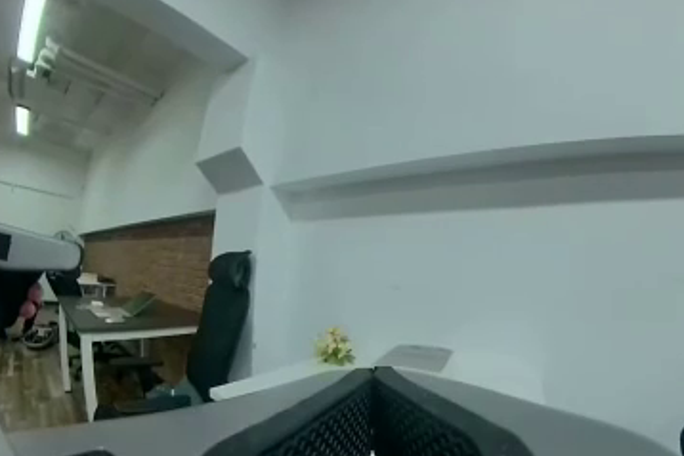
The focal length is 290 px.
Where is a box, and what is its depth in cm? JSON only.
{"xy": [417, 357], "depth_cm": 82.9}
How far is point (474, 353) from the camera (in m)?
0.91
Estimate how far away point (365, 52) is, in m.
1.13
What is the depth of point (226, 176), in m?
1.34
